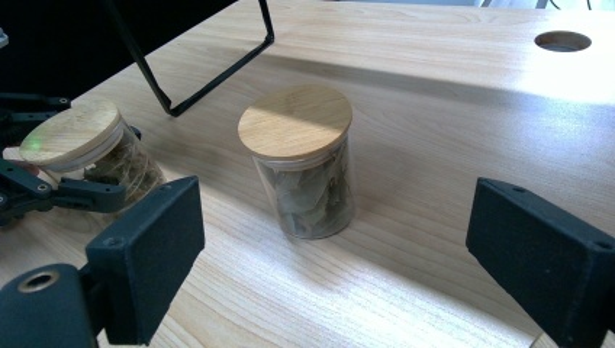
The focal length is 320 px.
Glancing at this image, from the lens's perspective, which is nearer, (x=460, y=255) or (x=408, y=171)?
(x=460, y=255)

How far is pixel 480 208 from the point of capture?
9.3cm

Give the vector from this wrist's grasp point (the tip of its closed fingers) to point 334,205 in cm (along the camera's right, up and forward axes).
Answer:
(0.9, -1.4, 9.3)

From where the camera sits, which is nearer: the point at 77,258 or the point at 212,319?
the point at 212,319

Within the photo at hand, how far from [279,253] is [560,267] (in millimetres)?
174

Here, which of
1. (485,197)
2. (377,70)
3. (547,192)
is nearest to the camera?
(485,197)

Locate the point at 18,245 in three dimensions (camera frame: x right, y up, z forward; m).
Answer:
(-0.250, -0.063, 0.272)

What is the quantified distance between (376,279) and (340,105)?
10.9cm

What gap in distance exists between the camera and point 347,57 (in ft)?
1.296

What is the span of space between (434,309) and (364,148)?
5.59 inches

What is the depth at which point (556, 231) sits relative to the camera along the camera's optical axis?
0.224 ft

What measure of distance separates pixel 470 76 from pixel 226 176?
26.5 centimetres

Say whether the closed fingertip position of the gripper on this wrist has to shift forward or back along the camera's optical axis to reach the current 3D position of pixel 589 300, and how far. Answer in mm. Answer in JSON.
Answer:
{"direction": "back", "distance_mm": 48}

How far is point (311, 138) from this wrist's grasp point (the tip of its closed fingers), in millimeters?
62

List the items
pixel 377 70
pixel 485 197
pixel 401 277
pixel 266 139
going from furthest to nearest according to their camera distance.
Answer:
pixel 377 70 → pixel 401 277 → pixel 266 139 → pixel 485 197

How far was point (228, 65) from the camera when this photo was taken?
0.437m

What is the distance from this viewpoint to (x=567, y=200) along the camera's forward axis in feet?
0.691

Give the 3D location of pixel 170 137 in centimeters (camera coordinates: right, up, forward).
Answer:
(-14.9, 4.0, 34.3)

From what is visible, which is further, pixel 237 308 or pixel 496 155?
pixel 496 155

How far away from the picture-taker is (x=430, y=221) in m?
0.218

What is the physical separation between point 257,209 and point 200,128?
0.142 metres

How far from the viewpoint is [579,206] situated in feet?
0.677

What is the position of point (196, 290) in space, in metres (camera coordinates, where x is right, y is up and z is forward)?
(-0.074, -0.079, 0.212)

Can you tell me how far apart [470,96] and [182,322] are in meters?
0.309

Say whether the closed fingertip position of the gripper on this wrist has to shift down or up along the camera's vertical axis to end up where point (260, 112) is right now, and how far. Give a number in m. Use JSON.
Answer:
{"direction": "up", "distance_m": 0.044}

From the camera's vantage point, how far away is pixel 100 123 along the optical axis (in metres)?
0.216

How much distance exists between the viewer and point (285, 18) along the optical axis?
52.4 centimetres
